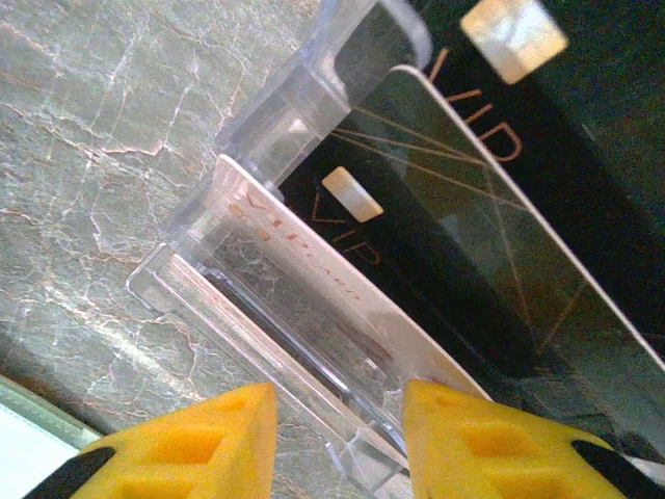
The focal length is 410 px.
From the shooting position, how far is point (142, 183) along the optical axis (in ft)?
0.442

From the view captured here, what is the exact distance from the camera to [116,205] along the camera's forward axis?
5.32 inches

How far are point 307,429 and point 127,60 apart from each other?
14.3 centimetres

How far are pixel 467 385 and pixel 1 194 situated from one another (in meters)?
0.151

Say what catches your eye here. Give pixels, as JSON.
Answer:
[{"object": "pale greyish-pink card", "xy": [312, 281]}, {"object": "black VIP card", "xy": [488, 270]}]

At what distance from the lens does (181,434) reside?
7.1cm

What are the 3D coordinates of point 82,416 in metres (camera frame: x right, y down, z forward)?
(-0.092, 0.062, 0.146)

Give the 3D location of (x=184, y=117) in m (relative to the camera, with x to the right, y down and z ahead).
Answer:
(-0.050, -0.042, 0.133)

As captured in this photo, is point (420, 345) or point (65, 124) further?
point (65, 124)

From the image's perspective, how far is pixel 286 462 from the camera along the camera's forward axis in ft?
0.516

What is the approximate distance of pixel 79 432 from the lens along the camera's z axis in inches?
5.76

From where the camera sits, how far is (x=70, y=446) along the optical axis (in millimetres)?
142

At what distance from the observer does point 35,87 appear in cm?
12.7

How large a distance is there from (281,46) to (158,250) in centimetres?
7.9

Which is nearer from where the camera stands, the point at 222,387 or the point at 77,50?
the point at 77,50

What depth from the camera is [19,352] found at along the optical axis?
5.51 inches

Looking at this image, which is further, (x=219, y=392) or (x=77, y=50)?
(x=219, y=392)

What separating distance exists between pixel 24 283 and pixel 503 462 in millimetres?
152
